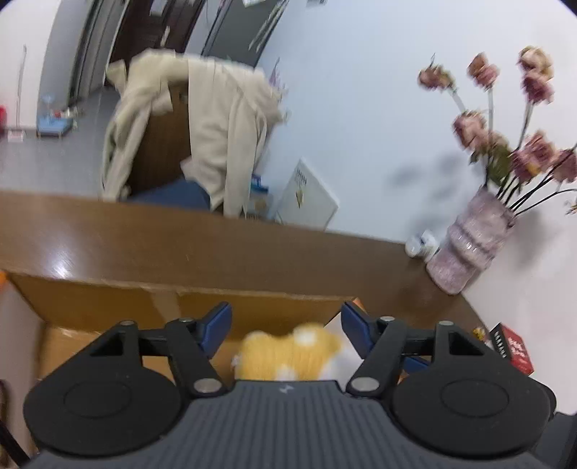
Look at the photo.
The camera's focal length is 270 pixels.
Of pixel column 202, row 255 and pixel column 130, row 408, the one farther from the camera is pixel column 202, row 255.
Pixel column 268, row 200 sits 62.1 in from the camera.
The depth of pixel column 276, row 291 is 13.1 in.
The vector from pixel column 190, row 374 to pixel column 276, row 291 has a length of 10.7 in.
